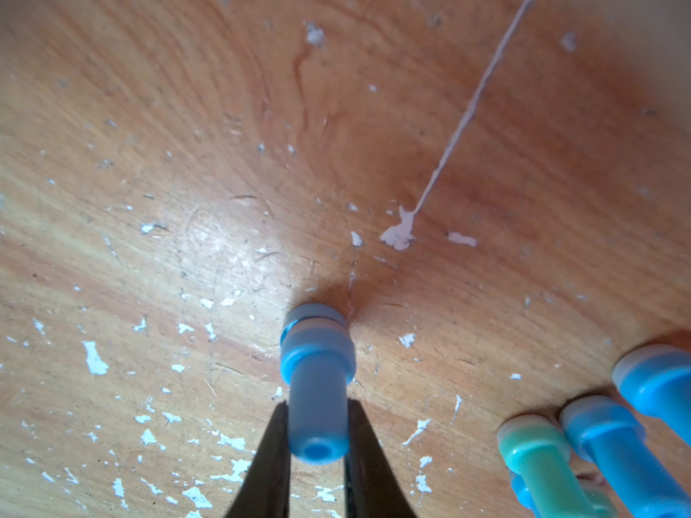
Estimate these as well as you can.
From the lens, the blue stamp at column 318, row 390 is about 3.3 inches away.
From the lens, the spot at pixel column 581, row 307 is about 4.5 inches away.
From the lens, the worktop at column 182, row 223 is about 3.6 inches away.
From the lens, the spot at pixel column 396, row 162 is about 3.4 inches away.
